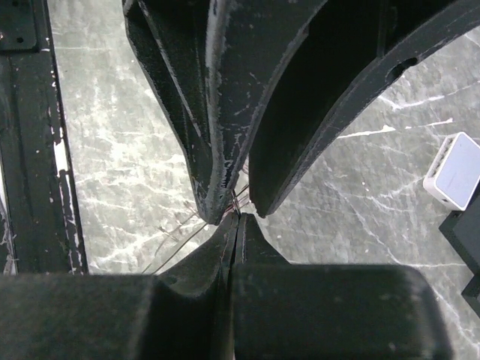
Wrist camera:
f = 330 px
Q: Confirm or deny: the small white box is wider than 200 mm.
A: nope
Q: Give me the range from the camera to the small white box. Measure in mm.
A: That's 479 mm.
